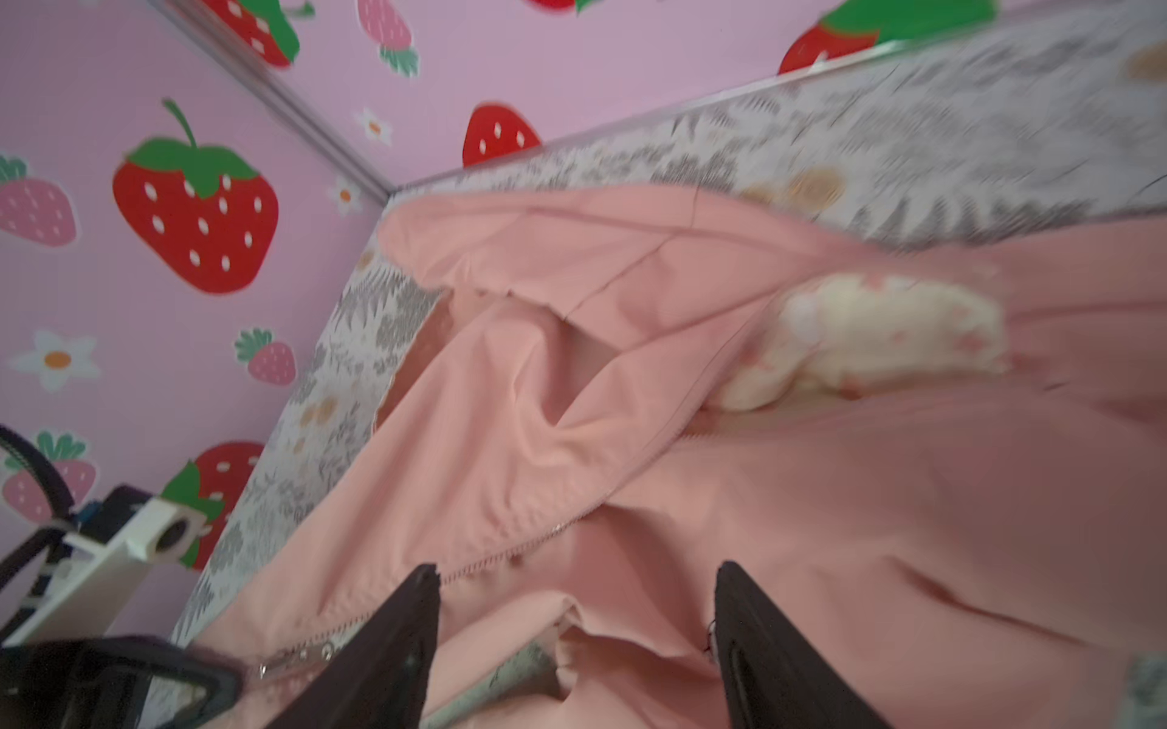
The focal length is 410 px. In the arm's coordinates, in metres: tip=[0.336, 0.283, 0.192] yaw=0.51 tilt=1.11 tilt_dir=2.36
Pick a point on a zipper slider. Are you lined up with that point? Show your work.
Zipper slider: pixel (285, 666)
Where the gripper would land if lowered straight down: (728, 614)
Offset right in the image ≈ -0.230 m
Offset up in the image ≈ -0.020 m
Image right, in the arm's axes = (cos(yaw), sin(yaw)) = (cos(0.51), sin(0.51)) = (0.873, 0.488)
Image up, in the arm's axes = (-sin(yaw), cos(yaw)) = (-0.488, 0.873)
Move = offset right · image right + offset up · image up = -0.230 · (0.873, 0.488) + (-0.020) · (-0.488, 0.873) = (-0.191, -0.130) m
Target = tip + move = (0.336, 0.283) + (-0.191, -0.130) = (0.145, 0.153) m
Length of the move = √((-0.191)² + (-0.130)²) = 0.231 m
Lined up (within 0.02 m)? 0.231 ≥ 0.02, so no
